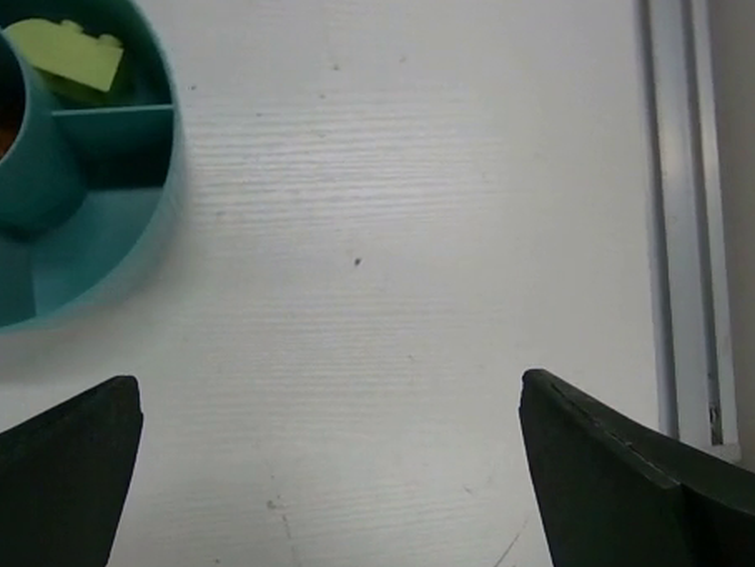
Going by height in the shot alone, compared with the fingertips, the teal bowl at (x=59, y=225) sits higher.
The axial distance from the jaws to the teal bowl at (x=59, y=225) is 129 mm.
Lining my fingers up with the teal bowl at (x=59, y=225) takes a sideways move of 123 mm to the left.
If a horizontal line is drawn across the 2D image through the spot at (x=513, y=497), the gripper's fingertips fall above it.
